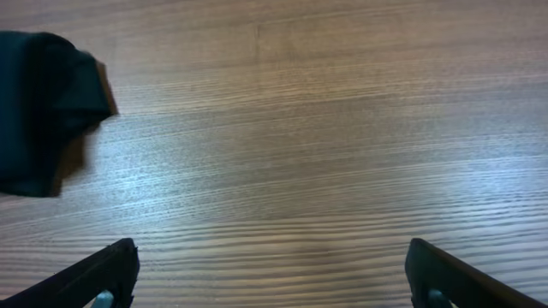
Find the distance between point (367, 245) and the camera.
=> 27.0 cm or so.
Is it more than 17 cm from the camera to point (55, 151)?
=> Yep
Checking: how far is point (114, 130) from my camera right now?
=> It's about 29.3 cm away.
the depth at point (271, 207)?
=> Maybe 27.7 cm.
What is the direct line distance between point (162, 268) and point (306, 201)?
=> Looks like 15.3 cm.
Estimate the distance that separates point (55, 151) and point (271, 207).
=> 22.2 cm
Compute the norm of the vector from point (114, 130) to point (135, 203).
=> roughly 8.2 cm
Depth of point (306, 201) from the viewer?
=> Somewhere near 27.8 cm.
